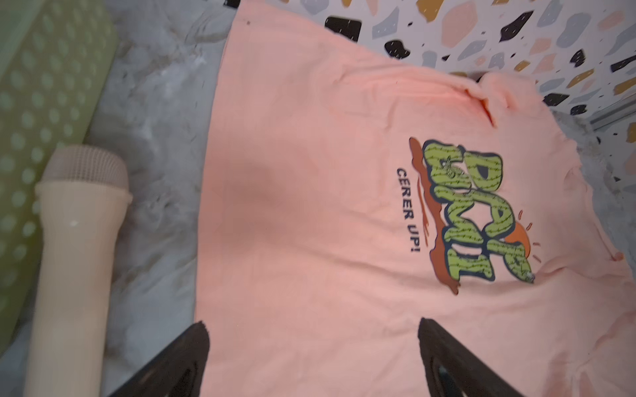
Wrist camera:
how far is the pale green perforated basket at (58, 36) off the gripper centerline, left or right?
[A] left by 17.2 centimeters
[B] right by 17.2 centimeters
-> [A] left by 17.2 centimeters
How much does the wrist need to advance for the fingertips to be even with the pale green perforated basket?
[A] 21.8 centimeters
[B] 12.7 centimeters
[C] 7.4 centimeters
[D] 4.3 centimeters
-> [B] 12.7 centimeters
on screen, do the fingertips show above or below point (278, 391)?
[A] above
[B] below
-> [A] above
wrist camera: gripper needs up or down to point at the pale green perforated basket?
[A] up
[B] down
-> [A] up
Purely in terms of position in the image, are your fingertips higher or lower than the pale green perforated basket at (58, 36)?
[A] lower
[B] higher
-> [A] lower
